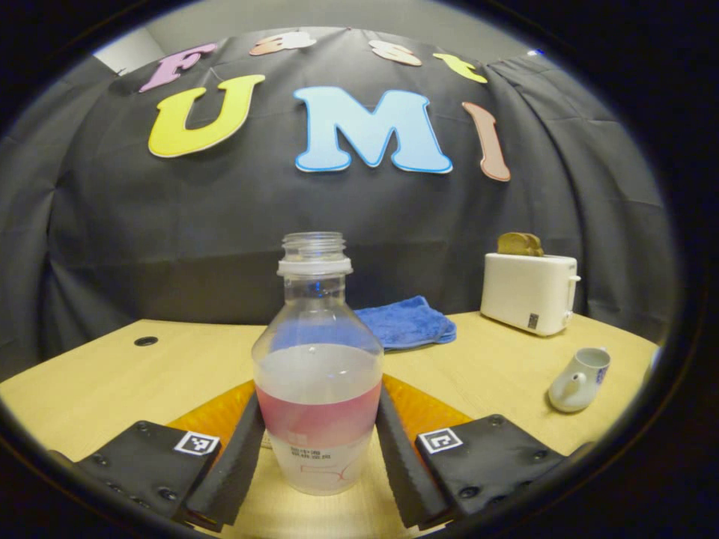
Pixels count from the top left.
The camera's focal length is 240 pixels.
What's the z-distance of pixel x=365, y=243 from the camera?
1: 0.532 m
2: 0.299 m
1: 0.532 m
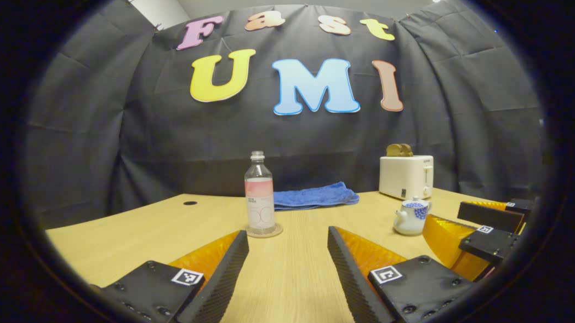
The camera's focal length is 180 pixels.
What's the z-distance of pixel x=356, y=126 from the camera?
1: 0.469 m
2: 0.200 m
3: 0.306 m
4: 0.718 m
4: 0.718 m
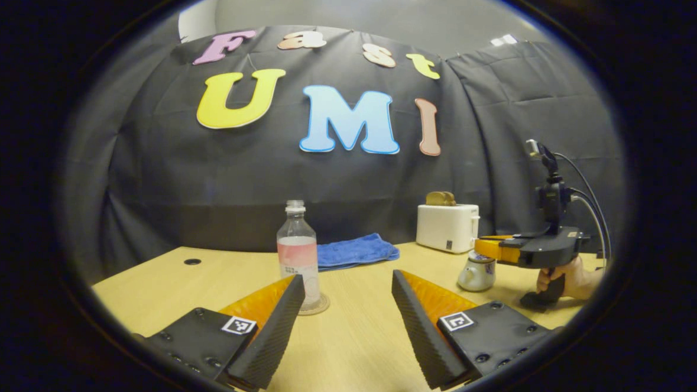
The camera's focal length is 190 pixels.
What's the z-distance of pixel x=310, y=311 from the camera?
1: 0.138 m
2: 0.269 m
3: 0.071 m
2: 0.269 m
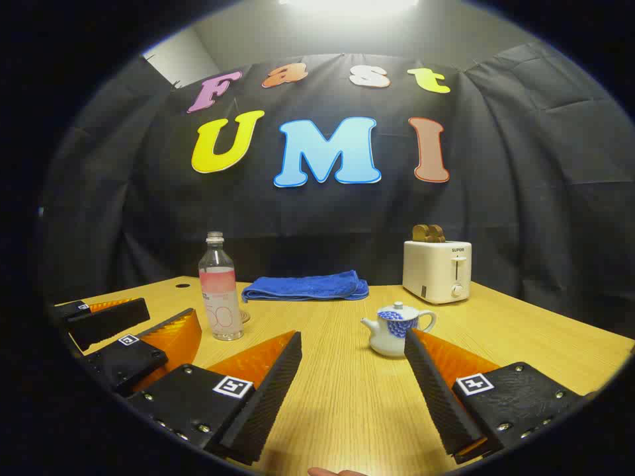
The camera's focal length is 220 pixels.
What's the z-distance of the small white-and-blue teapot seen at x=393, y=328 from the camera?
1: 1.054 m
2: 0.240 m
3: 0.503 m
2: 0.240 m
